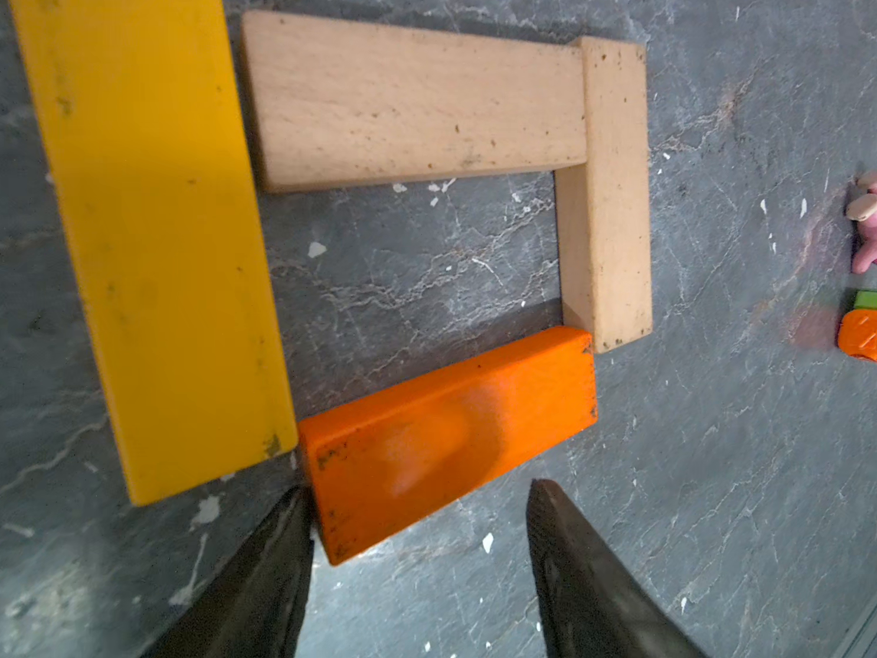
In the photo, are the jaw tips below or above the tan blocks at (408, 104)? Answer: Below.
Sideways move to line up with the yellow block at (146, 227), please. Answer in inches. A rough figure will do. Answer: 2in left.
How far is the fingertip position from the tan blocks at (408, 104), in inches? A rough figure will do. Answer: 4in.
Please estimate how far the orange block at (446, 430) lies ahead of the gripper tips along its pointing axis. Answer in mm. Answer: 12mm.
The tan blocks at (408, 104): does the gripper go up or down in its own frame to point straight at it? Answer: Up.
